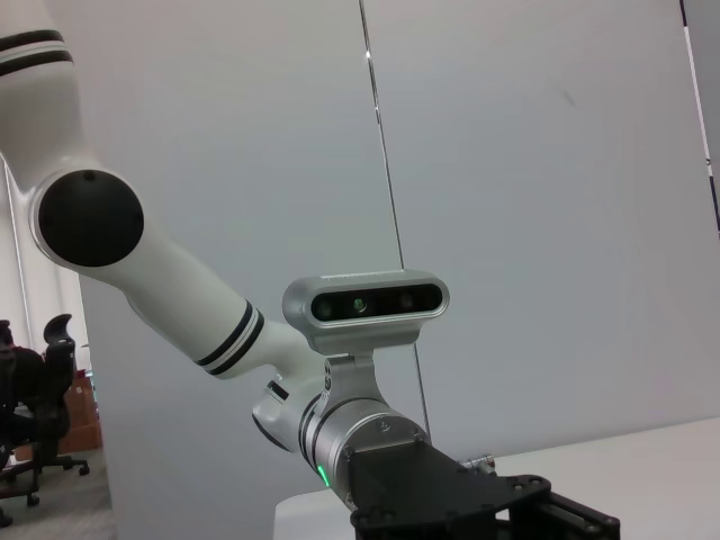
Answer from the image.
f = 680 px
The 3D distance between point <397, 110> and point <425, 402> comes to 0.37 m.
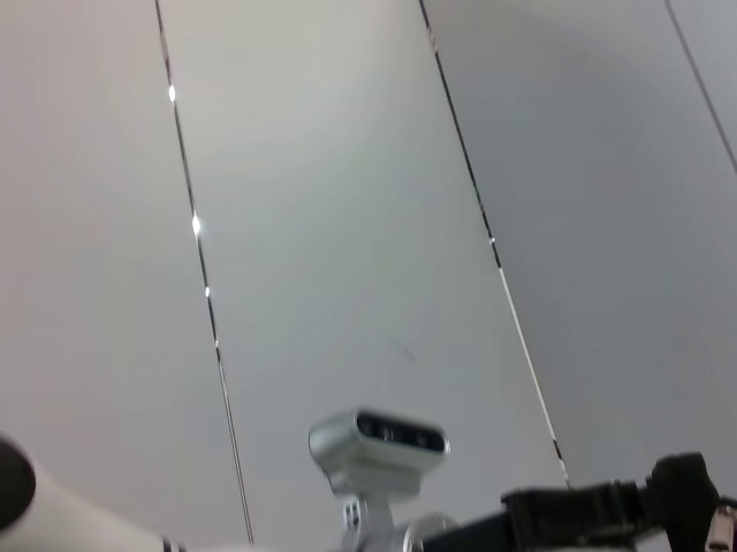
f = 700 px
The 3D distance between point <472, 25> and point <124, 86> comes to 0.48 m.
